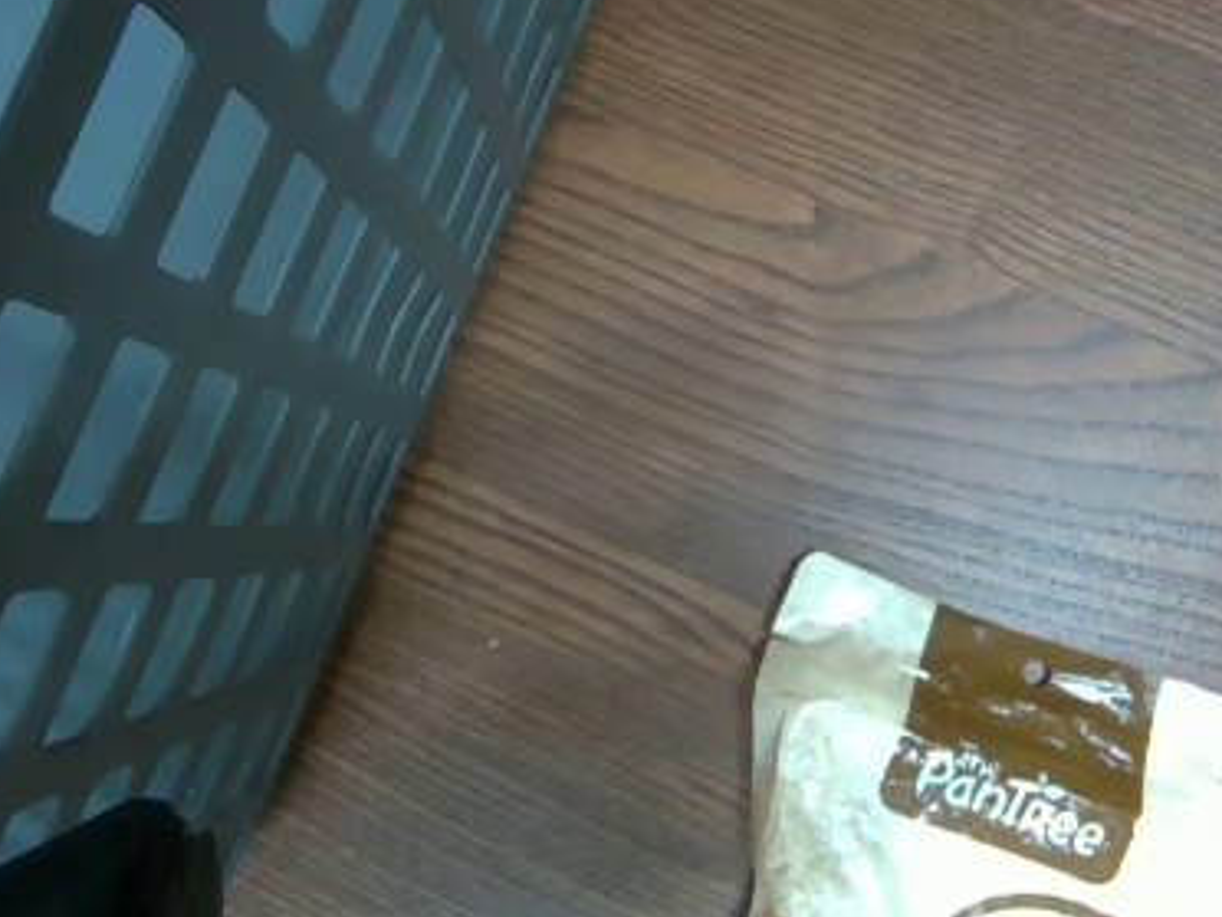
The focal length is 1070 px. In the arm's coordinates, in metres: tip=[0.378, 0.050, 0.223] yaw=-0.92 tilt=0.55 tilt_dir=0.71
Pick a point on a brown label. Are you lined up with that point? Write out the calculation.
Brown label: at (1019, 760)
Going straight down, the gripper lands at: (736, 675)
Error right in the image ~ 0.081 m
Error up in the image ~ -0.021 m
Image right, in the arm's axes = (cos(yaw), sin(yaw)) = (cos(-0.92), sin(-0.92)) = (0.606, -0.796)
Image up, in the arm's axes = (-sin(yaw), cos(yaw)) = (0.796, 0.606)
Move = error right * image right + error up * image up = 0.081 * (0.606, -0.796) + (-0.021) * (0.796, 0.606) = (0.032, -0.077) m
New position = tip + move = (0.378, 0.050) + (0.032, -0.077) = (0.410, -0.027) m
Distance to move = sqrt(0.032**2 + (-0.077)**2) = 0.083 m
Lined up (within 0.02 m)? 0.083 >= 0.02, so no
